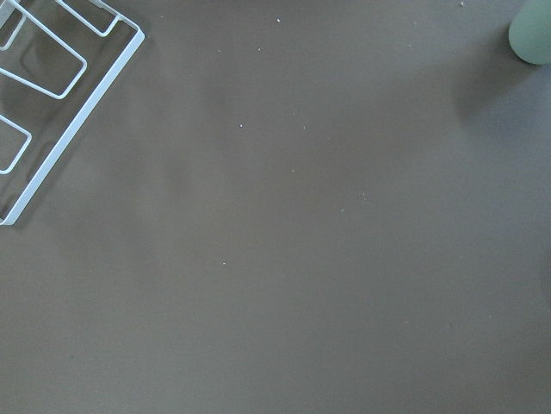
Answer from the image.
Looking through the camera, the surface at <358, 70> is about 38.7 cm away.
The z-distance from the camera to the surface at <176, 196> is 38.1 cm.
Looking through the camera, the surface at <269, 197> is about 37.9 cm away.
